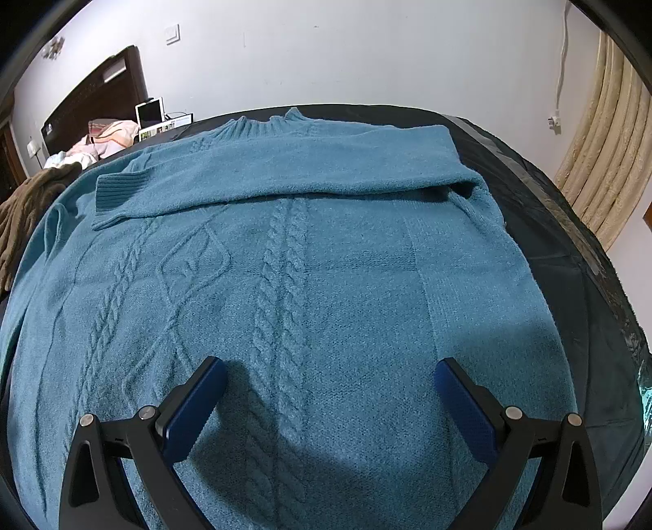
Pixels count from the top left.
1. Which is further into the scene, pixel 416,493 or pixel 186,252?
pixel 186,252
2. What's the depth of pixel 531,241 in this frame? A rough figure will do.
17 cm
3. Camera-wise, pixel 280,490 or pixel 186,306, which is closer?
pixel 280,490
